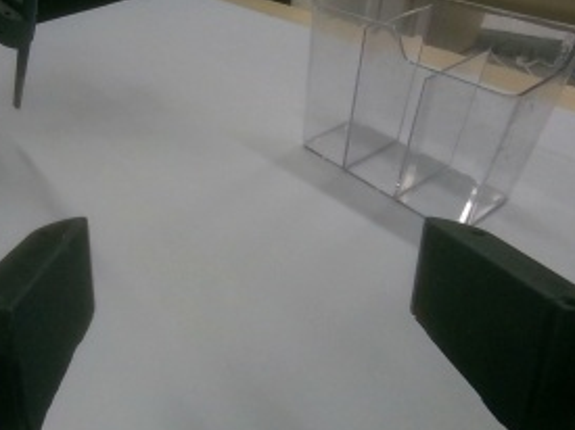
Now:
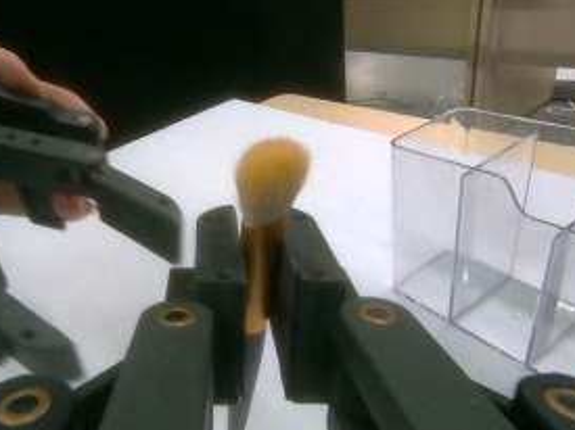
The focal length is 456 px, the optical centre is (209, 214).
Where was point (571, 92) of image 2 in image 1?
[492, 42]
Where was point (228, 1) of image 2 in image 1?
out of view
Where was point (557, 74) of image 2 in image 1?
[483, 21]
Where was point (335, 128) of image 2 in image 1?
[272, 20]
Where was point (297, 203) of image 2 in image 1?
[229, 78]
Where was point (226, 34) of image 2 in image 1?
out of view
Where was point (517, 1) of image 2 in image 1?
out of view
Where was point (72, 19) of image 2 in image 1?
out of view
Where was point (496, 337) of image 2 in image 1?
[375, 179]
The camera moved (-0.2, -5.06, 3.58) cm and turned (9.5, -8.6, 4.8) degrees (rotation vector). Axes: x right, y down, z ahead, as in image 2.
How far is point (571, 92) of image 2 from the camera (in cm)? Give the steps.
In image 1: (492, 42)
Lens distortion: small
Corrected for the turn = (492, 42) rotated by (-9.5, 8.6, -4.8) degrees = (564, 84)
Shift in y = 84 - 92 = -8 px, too small to triangulate
Depth ≈ 182.3 cm
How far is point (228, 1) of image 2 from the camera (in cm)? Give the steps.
In image 1: out of view, so can't triangulate
Depth ≈ 111.9 cm
